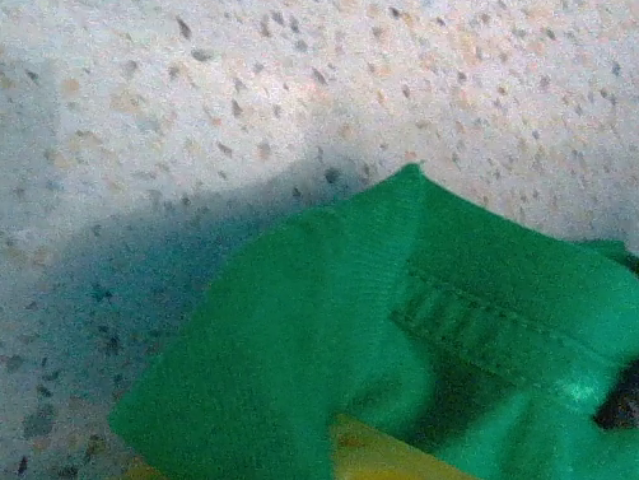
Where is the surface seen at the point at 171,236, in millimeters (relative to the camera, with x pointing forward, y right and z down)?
(76, -23, -1)

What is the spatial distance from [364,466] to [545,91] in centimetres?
10.7

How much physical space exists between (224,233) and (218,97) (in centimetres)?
2.2

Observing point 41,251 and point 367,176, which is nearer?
point 41,251

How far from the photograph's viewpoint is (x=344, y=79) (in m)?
0.092

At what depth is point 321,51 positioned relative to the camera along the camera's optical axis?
0.088 metres

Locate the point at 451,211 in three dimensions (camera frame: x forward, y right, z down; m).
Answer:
(0.097, 0.025, -0.005)

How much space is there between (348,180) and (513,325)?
0.139ft

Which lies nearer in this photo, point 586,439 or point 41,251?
point 41,251

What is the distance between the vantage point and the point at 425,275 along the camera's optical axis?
0.097 metres

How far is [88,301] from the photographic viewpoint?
0.229ft

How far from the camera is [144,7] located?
69 millimetres

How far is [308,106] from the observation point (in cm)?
8.8

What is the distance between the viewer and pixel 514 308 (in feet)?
0.316

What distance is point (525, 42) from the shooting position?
0.403 ft

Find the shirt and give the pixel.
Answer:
(306, 363)

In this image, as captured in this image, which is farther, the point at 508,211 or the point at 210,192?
the point at 508,211
